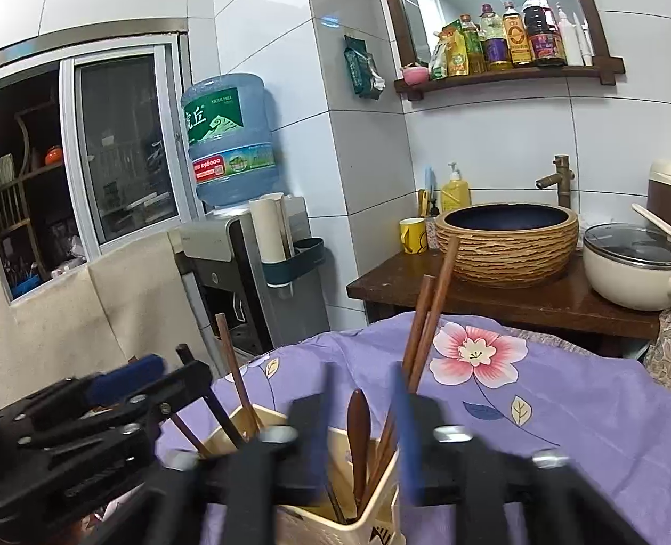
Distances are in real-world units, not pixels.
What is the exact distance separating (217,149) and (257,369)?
60.0 centimetres

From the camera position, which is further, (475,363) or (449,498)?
(475,363)

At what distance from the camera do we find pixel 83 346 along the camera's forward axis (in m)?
0.78

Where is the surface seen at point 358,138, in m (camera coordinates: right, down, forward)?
(0.062, -0.397, 0.913)

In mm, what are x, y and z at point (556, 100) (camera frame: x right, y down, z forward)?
(652, -535, 723)

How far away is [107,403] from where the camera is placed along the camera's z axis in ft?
0.48

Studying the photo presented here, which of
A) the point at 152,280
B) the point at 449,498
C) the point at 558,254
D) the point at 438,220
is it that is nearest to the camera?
the point at 449,498

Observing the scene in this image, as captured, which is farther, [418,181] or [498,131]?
[418,181]

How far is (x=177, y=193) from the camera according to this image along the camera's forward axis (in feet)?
3.40

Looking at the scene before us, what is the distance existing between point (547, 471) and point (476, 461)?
18 millimetres

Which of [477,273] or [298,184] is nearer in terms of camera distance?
[477,273]

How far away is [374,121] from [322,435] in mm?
1028

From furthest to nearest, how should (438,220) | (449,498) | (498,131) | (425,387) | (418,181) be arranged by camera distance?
(418,181) → (498,131) → (438,220) → (425,387) → (449,498)

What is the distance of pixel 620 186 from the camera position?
67.9 cm

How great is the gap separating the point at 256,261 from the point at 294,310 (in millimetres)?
211

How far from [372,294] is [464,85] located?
75.5 centimetres

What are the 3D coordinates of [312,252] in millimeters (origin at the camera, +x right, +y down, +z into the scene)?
(-63, -56, 905)

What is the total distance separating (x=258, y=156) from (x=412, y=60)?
638 mm

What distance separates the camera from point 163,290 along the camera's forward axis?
990mm

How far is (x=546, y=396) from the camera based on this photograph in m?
0.35

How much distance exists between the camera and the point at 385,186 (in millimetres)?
1027

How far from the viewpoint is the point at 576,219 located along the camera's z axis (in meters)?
0.61

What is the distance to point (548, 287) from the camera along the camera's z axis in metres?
0.64
